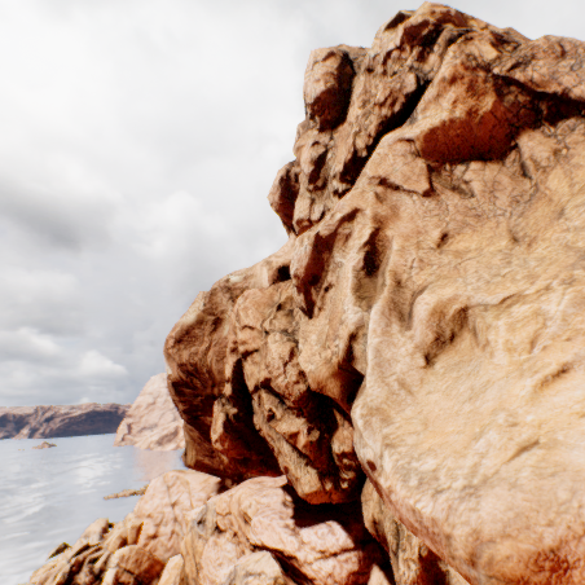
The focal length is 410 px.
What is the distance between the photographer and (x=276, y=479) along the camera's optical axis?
83.5ft

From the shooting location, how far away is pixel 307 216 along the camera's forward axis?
1851 centimetres

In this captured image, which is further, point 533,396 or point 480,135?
point 480,135

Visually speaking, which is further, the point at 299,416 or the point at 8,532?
the point at 8,532

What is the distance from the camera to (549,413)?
6037 millimetres

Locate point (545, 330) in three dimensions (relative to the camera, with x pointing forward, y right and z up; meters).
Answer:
(7.31, 4.72, -0.72)

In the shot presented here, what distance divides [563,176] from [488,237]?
11.4 ft

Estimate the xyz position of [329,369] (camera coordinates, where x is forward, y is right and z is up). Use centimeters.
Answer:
(1125, 105, -215)

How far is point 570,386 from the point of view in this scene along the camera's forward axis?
248 inches

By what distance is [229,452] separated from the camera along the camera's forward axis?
54.7ft

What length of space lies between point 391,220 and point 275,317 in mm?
5822

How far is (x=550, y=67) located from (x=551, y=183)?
558 centimetres

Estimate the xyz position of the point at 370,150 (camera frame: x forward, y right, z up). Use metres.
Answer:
(15.97, 3.05, 5.35)

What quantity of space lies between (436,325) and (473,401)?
2.13 metres

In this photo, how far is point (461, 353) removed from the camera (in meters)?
8.36

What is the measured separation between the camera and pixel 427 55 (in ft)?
53.8

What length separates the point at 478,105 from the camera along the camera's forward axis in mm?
13761

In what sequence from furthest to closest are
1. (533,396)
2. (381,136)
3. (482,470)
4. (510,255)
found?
(381,136) → (510,255) → (533,396) → (482,470)

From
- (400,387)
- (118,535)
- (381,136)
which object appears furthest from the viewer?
(118,535)

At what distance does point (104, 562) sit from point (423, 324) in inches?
1636

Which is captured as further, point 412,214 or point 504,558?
point 412,214

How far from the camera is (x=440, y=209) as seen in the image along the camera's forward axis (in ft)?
40.6

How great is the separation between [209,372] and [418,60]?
21.3 m
